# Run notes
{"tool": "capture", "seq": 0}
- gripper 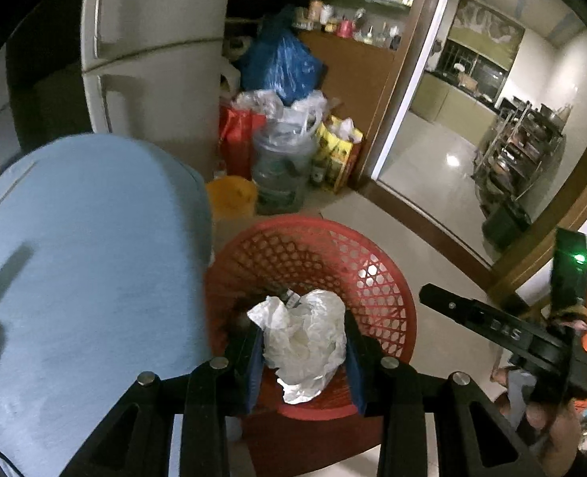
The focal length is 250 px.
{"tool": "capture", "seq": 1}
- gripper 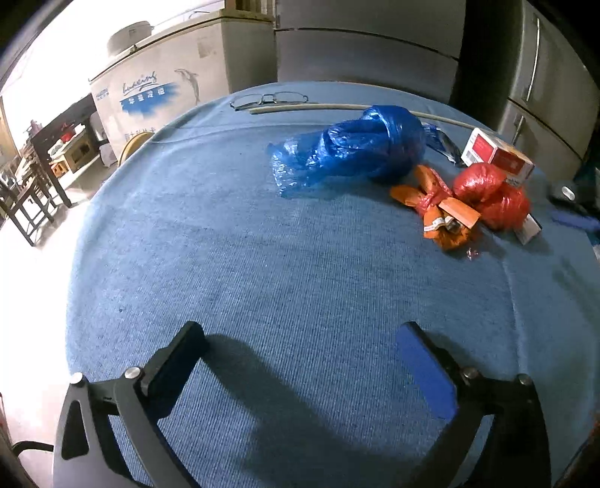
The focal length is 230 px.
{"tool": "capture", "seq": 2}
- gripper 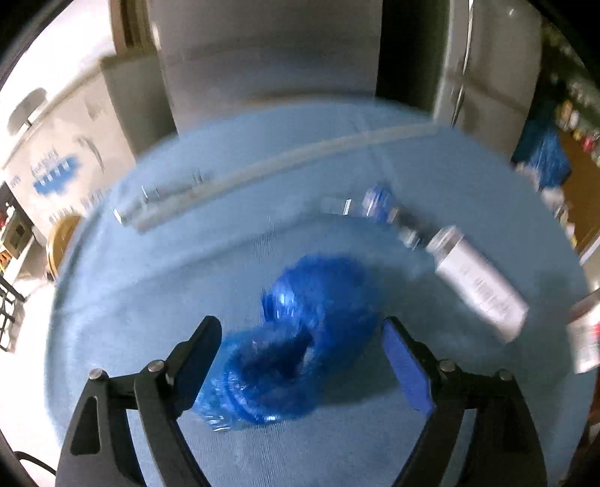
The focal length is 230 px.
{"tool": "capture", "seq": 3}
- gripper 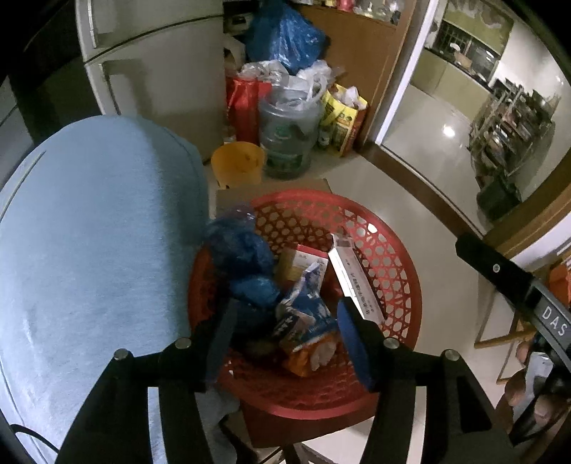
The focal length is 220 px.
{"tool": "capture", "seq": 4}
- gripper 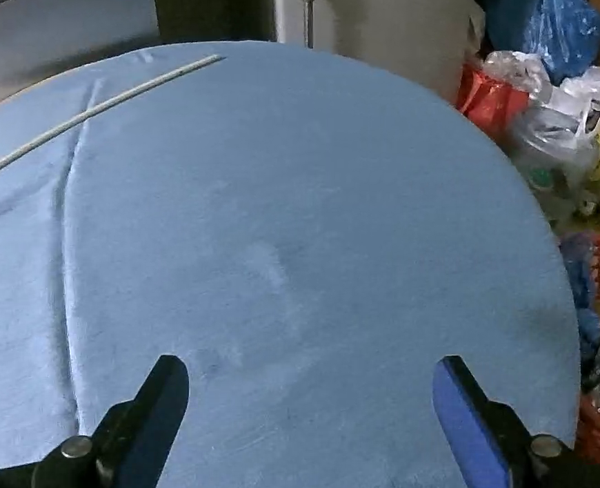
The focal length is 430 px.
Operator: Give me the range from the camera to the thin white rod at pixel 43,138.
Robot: About 0.432m.
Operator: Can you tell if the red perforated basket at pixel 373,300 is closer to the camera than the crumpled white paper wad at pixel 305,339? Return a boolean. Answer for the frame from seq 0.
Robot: false
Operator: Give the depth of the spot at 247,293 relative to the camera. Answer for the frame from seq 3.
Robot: 0.208m from the camera.
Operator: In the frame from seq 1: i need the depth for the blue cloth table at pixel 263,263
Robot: It's 0.141m away.
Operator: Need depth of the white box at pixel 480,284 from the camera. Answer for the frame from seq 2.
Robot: 0.151m.
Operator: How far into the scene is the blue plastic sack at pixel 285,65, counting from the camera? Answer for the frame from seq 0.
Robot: About 0.976m.
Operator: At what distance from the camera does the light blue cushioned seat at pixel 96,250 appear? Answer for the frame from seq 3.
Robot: The camera is 0.143m from the light blue cushioned seat at pixel 96,250.
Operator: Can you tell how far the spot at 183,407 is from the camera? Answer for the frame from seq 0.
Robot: Around 0.061m.
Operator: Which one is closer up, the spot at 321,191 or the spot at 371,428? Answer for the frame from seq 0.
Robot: Should be the spot at 371,428.
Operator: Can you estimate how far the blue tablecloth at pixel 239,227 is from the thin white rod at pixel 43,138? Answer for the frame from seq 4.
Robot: ~0.313m
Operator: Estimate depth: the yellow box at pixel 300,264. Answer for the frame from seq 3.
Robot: Estimated at 0.246m.
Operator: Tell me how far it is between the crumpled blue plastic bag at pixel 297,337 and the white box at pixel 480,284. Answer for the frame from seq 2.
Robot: 0.164m or so.
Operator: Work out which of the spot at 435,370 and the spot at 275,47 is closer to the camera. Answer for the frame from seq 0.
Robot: The spot at 435,370, I think.
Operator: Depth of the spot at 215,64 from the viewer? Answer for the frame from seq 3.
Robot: Somewhere near 0.606m.
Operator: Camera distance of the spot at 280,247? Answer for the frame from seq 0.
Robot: The camera is 0.333m from the spot at 280,247.
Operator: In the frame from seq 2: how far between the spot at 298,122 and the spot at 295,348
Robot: Straight line: 0.385m.
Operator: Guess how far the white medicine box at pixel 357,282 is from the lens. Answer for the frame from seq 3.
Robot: Looks like 0.237m.
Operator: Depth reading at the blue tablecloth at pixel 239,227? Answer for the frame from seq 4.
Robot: Depth: 0.310m.
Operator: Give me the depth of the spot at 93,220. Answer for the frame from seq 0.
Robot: Approximately 0.207m.
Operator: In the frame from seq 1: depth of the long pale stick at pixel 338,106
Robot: That's 0.314m.
